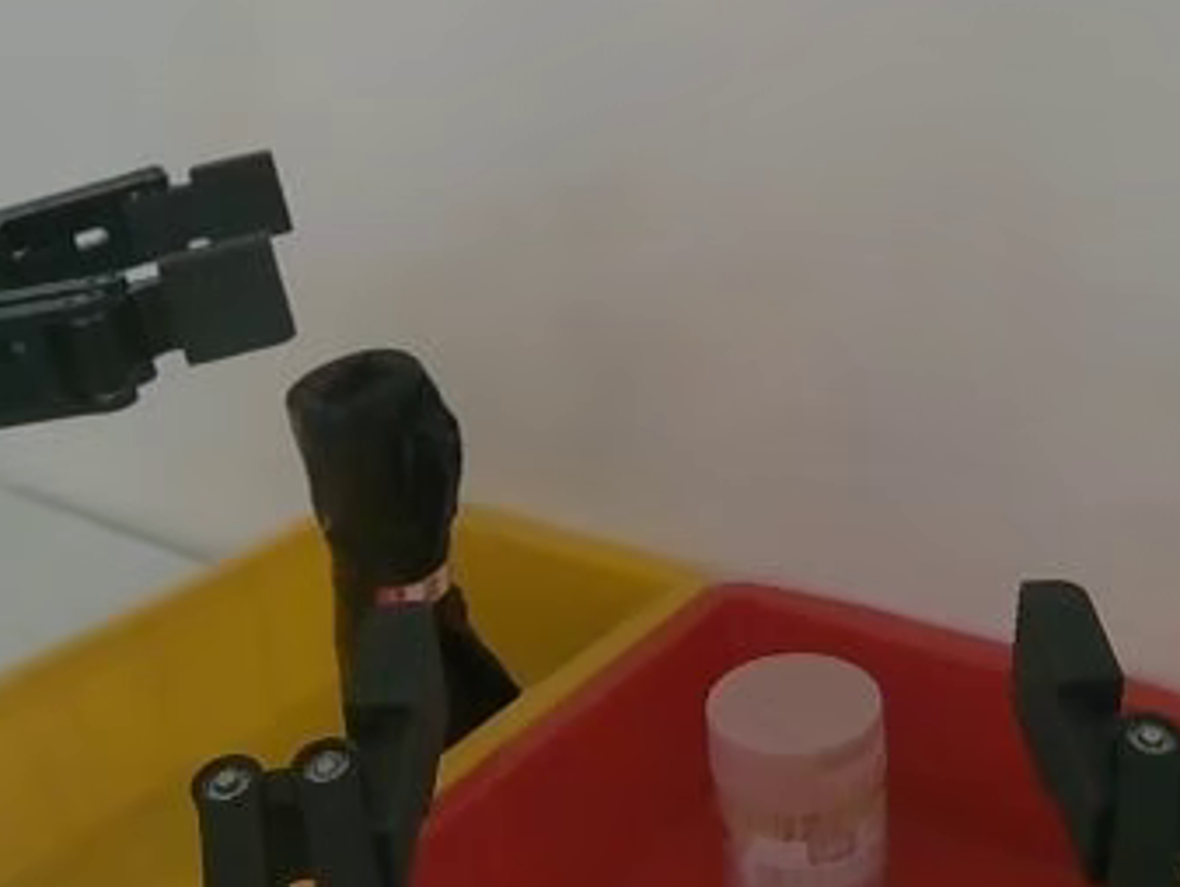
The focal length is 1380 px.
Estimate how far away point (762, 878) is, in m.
0.382
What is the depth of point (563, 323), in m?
0.516
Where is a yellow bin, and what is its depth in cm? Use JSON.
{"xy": [12, 825], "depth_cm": 46.1}
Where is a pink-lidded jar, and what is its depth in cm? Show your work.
Pixel: (794, 721)
Endpoints: (716, 787), (884, 781)
Span in the image = √((884 - 716)² + (787 - 781)²) = 168 px
Real span ≈ 4.6 cm
Depth = focal length · real span / span in the image = 1380 · 4.6 / 168 = 37.8 cm
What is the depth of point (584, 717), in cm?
41.7
